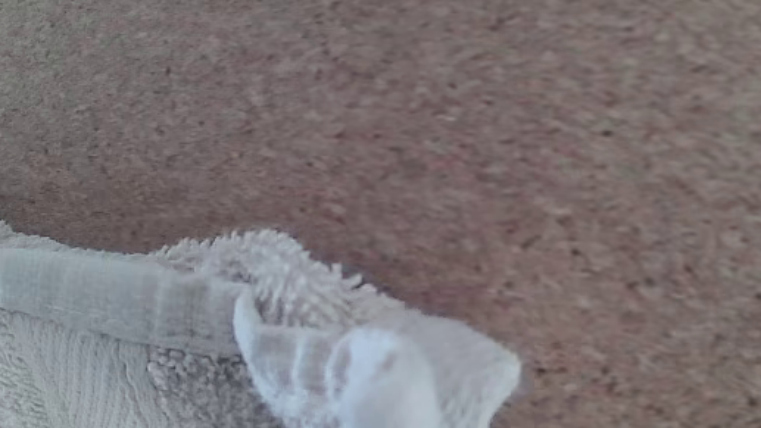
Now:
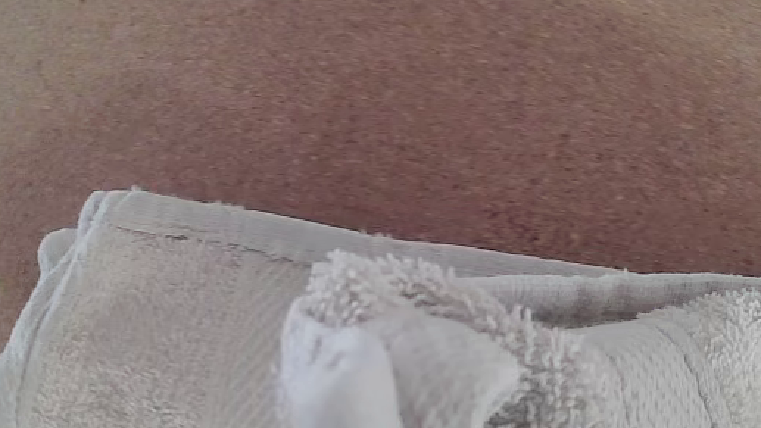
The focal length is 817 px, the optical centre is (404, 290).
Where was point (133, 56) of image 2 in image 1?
out of view
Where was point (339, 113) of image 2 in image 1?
out of view
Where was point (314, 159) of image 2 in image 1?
out of view
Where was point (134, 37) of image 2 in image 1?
out of view
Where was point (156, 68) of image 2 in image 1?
out of view
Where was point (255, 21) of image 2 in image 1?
out of view
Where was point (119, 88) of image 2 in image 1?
out of view
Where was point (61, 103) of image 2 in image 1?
out of view
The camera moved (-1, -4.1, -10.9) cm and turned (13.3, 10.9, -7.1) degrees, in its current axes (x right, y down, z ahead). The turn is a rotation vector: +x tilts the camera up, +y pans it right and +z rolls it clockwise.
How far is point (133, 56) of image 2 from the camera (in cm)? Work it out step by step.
Match in image 1: out of view, so can't triangulate
Depth ≈ 24.0 cm
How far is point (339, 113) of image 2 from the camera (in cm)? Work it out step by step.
Match in image 1: out of view, so can't triangulate
Depth ≈ 21.9 cm
